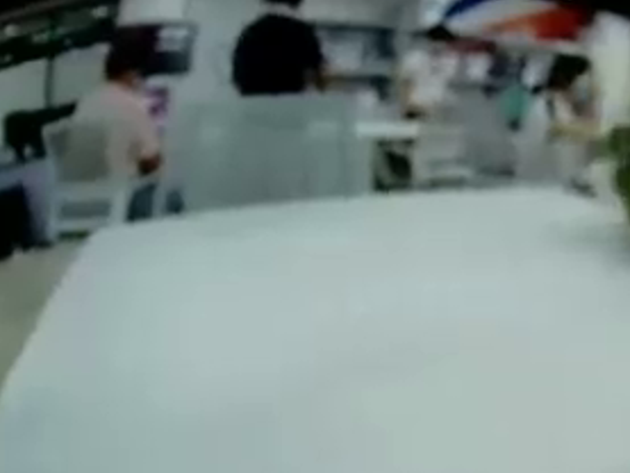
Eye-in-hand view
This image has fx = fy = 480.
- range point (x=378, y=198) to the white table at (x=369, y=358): 745 millimeters
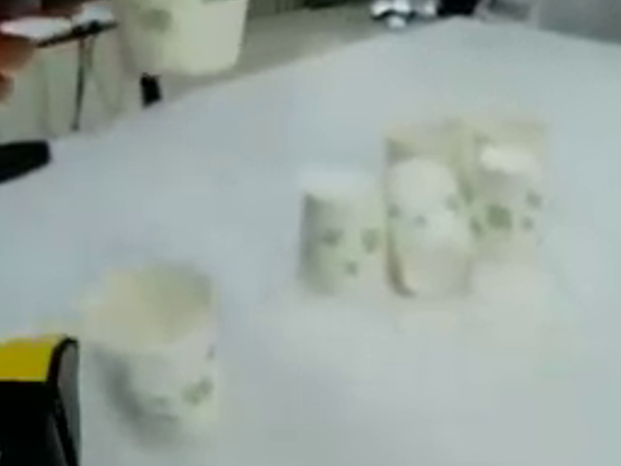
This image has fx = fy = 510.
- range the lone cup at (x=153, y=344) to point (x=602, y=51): 1018 millimeters
